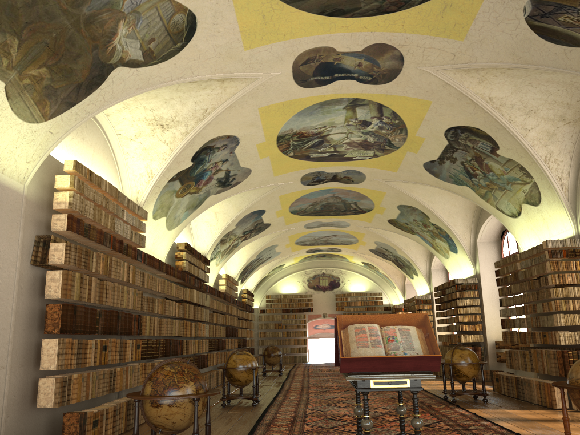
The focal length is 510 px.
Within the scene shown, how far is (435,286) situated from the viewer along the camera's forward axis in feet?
89.6

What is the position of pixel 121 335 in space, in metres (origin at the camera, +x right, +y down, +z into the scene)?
(-4.10, 2.88, 12.25)

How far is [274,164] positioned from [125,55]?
27.3ft

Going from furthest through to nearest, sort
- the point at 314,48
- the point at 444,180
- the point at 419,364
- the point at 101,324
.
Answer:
the point at 444,180 → the point at 314,48 → the point at 101,324 → the point at 419,364

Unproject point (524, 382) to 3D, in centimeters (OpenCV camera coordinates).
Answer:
(587, 413, 1260)

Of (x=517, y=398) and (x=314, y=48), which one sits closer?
(x=314, y=48)

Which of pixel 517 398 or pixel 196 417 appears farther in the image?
pixel 517 398

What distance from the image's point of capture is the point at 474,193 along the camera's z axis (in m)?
16.0

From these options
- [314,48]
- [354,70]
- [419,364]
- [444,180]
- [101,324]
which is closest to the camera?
[419,364]

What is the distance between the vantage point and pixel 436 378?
65.8 feet

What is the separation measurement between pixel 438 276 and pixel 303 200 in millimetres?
10374

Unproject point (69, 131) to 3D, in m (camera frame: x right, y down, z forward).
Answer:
(-3.77, -1.48, 8.70)

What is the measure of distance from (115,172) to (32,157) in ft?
13.5

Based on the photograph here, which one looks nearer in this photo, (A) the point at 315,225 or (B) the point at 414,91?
(B) the point at 414,91

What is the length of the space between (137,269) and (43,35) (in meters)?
6.01

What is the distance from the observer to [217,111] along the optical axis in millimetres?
11791

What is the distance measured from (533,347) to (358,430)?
872cm

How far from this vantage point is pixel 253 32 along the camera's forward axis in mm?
9480

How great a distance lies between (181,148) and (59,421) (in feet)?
21.3

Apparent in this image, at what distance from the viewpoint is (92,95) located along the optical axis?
28.4ft

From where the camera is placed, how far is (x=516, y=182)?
13.7 m

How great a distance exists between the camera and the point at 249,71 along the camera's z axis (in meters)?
10.7

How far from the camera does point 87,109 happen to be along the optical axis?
8790mm
